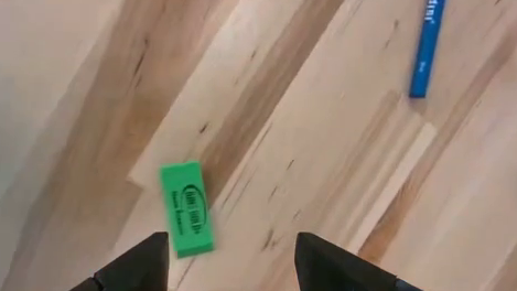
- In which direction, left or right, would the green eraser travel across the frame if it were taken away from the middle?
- left
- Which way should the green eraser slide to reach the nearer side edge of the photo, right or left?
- left
